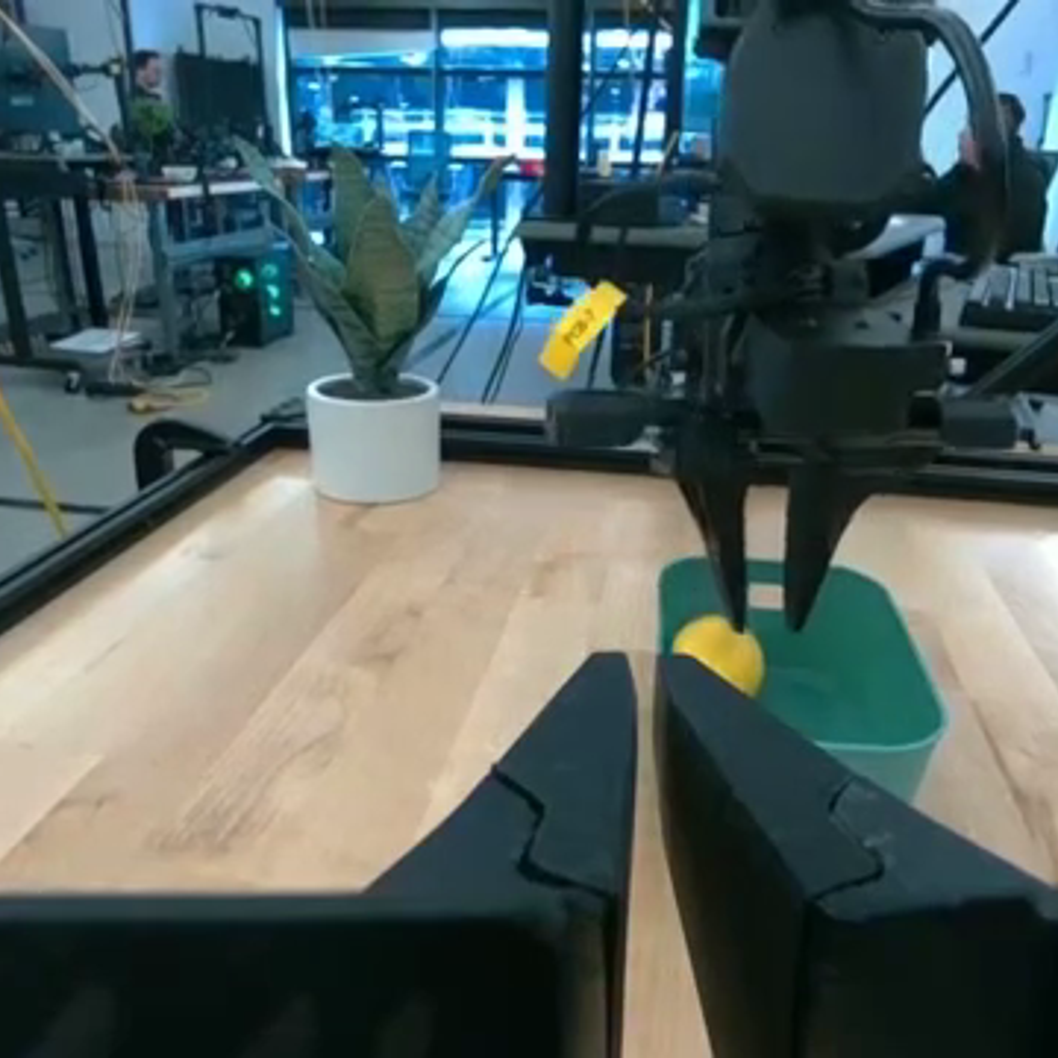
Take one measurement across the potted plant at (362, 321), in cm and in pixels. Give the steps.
Physical size: about 21.4 cm
Edges: (350, 501), (372, 181)
Size in pixels = sqrt((372 - 350)^2 + (501 - 181)^2) = 321 px
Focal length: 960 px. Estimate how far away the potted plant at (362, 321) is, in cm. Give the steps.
Distance from the camera = focal length * physical size / size in pixels = 960 * 21.4 / 321 = 64.0 cm
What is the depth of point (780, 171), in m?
0.282
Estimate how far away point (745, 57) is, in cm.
27.8
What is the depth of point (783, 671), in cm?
46.0
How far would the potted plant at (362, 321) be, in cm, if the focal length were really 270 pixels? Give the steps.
Distance from the camera = focal length * physical size / size in pixels = 270 * 21.4 / 321 = 18.0 cm
